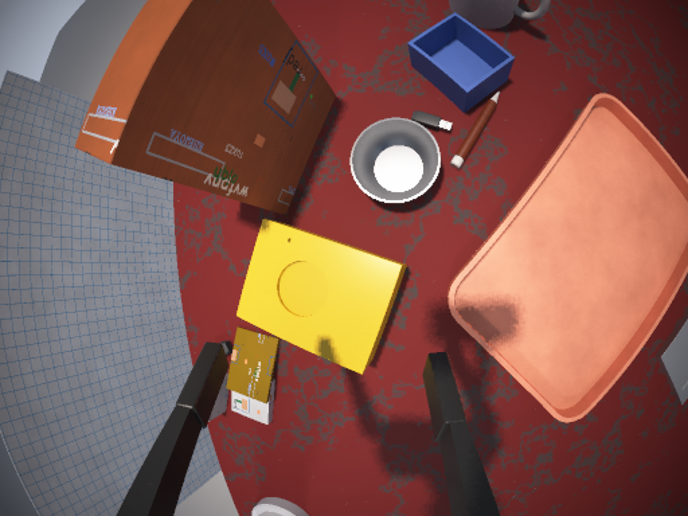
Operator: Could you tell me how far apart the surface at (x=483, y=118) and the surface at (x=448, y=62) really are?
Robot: 8 centimeters
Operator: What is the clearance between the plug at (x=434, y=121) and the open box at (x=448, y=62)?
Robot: 2 centimeters
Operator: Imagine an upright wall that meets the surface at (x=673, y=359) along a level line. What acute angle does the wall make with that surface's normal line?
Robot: 0 degrees
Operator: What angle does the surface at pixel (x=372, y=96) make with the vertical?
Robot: 90 degrees
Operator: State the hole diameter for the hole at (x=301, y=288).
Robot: 5 centimeters
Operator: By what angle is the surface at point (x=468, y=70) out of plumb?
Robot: 90 degrees
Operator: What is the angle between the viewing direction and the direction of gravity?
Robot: 16 degrees
